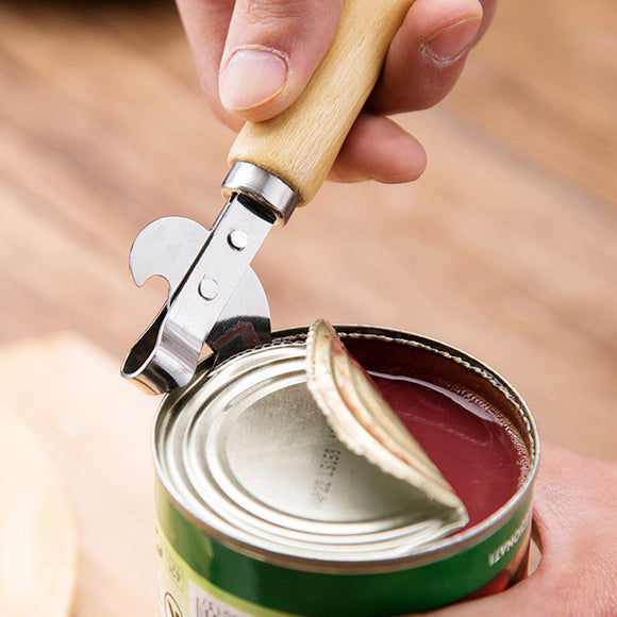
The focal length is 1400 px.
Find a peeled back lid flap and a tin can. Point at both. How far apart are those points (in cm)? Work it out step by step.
Peeled back lid flap: at (372, 423), depth: about 27.6 cm
Tin can: at (294, 507), depth: about 27.8 cm
Gap in the image plane: about 2.3 cm
Depth gap = 27.8 - 27.6 = 0.2 cm
Total distance = sqrt(gap in the image plane^2 + depth gap^2) = sqrt(2.3^2 + 0.2^2) = 2.3 cm
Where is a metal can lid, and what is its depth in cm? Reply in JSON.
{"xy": [285, 469], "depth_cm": 28.6}
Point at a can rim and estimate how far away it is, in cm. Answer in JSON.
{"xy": [422, 551], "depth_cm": 25.3}
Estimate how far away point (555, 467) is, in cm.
37.1
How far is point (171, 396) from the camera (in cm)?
30.1
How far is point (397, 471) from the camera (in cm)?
26.8
